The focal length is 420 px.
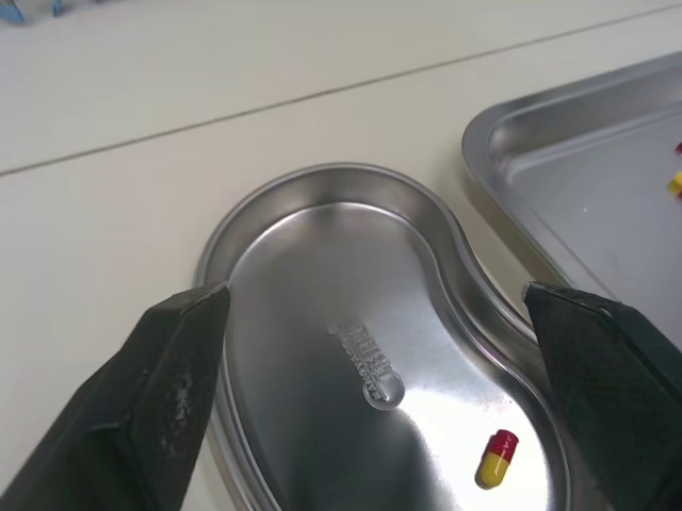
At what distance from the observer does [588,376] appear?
0.076 m

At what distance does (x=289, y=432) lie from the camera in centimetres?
14.2

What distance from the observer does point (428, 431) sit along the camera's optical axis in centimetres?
14.1

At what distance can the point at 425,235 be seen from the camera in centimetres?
18.0

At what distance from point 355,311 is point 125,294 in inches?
3.69

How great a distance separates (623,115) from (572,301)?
0.742 feet

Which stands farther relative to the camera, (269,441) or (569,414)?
(269,441)

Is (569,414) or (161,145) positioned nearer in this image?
(569,414)

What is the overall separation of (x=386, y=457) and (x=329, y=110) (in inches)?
7.57

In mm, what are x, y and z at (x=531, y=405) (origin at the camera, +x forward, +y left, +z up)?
(144, -64, -52)

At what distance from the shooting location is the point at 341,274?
0.178m

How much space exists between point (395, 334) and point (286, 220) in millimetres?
71

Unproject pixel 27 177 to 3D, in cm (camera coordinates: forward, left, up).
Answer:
(21.7, 16.7, 4.1)

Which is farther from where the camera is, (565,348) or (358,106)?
(358,106)

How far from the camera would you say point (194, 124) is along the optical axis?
244 millimetres

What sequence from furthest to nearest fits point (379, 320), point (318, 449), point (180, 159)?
1. point (180, 159)
2. point (379, 320)
3. point (318, 449)

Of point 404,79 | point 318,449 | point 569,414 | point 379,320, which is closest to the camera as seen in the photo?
point 569,414

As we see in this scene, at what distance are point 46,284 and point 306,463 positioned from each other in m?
0.130

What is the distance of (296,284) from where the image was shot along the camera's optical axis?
0.579 feet

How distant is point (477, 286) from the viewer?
0.159 m

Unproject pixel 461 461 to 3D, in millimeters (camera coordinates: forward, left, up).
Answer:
(135, -37, -66)

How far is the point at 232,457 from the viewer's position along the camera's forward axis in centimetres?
13.2

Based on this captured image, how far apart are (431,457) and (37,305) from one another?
6.35 inches
